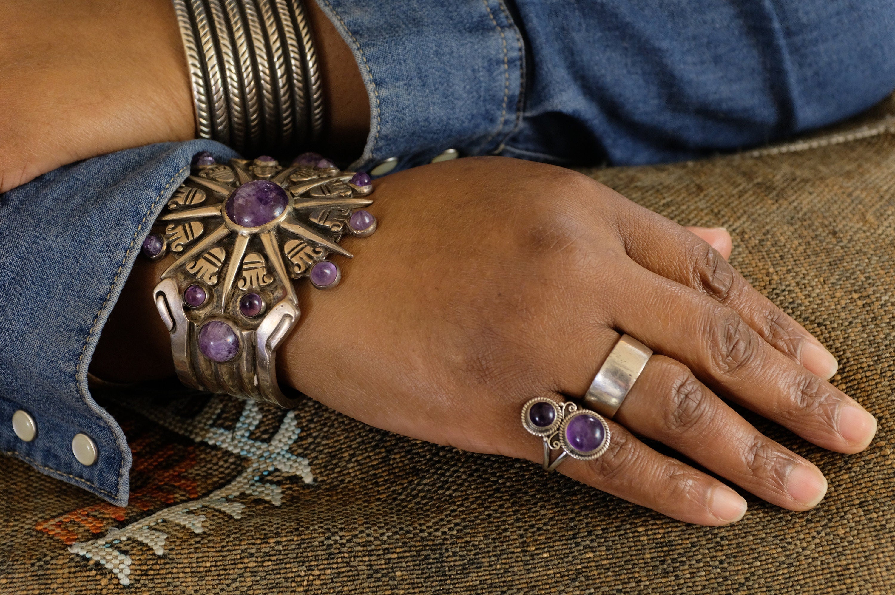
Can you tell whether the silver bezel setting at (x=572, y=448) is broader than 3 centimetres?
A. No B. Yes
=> A
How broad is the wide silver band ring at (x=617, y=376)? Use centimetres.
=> 1.0 centimetres
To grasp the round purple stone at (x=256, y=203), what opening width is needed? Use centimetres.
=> 1.8 centimetres
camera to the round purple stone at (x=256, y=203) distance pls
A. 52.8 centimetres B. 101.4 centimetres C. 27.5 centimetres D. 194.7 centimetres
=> C
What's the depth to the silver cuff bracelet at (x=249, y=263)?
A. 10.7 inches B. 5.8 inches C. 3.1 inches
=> A
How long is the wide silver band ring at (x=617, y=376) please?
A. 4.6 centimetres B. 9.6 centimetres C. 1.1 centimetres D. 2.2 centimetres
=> D
